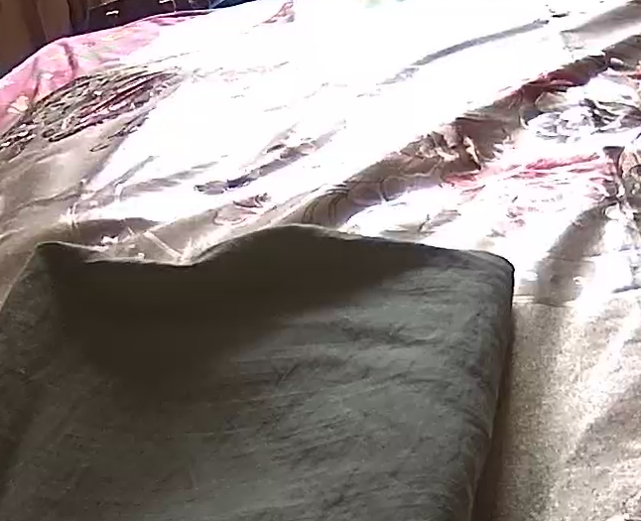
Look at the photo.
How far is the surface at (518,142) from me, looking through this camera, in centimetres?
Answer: That's 43.7 centimetres.
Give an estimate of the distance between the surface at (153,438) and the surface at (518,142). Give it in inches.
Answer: Looks like 11.7 inches.
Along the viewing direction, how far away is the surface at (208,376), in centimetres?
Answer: It's about 25.5 centimetres away.
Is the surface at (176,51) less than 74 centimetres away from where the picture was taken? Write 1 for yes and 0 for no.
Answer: 0
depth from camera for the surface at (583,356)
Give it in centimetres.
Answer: About 25.5 centimetres.
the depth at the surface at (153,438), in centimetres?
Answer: Its depth is about 23.7 centimetres.
